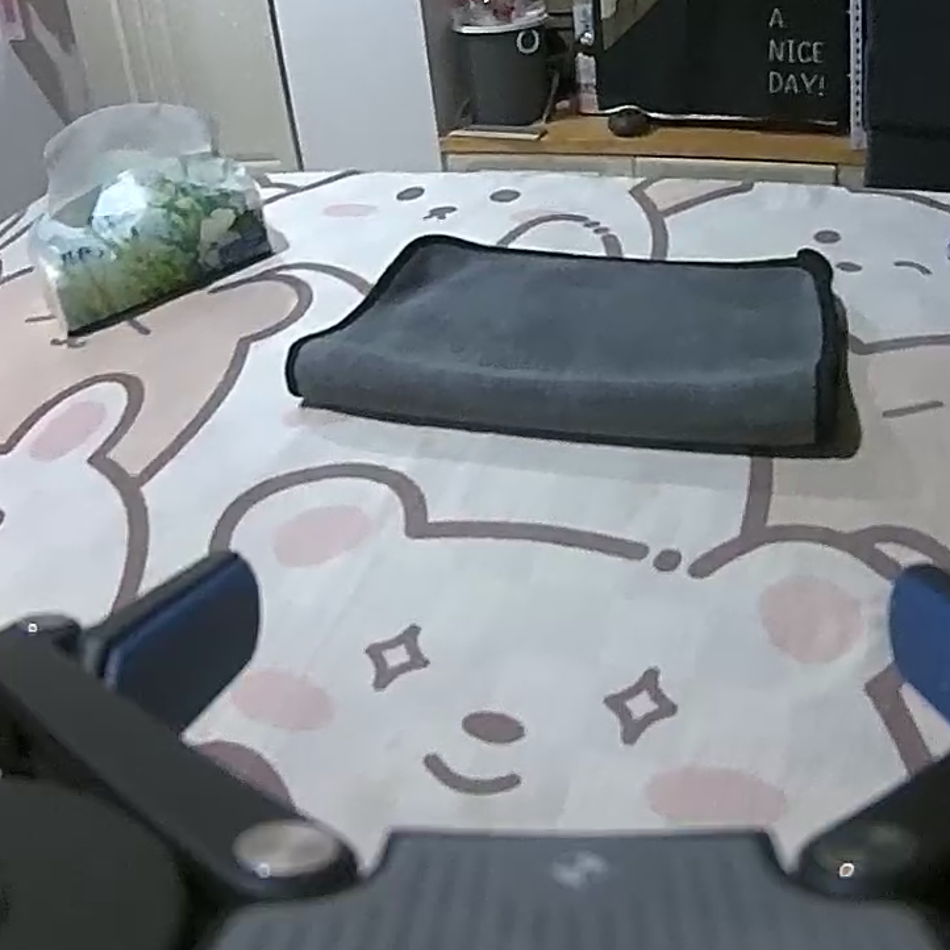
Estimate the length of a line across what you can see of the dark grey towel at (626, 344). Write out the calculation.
Real size ~ 30.3 cm
Edges: (323, 332), (842, 353)
Size in pixels = sqrt((842 - 323)**2 + (353 - 332)**2) = 519 px
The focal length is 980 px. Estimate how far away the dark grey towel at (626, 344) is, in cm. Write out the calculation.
Depth = focal length * real size / size in pixels = 980 * 30.3 / 519 = 57.2 cm
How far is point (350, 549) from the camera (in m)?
0.445
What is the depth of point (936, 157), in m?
1.303
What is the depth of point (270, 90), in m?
2.542
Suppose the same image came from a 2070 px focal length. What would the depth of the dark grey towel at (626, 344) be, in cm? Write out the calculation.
Depth = focal length * real size / size in pixels = 2070 * 30.3 / 519 = 120.8 cm
